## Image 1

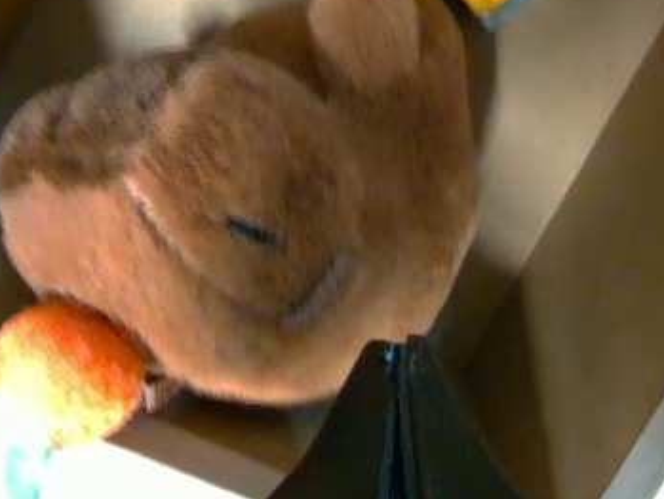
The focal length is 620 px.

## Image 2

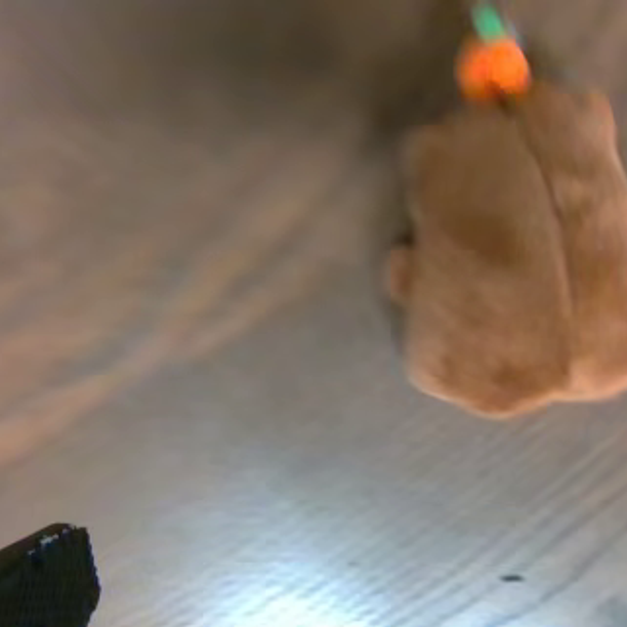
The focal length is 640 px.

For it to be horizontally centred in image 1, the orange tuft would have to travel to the right.
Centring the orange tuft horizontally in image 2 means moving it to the left.
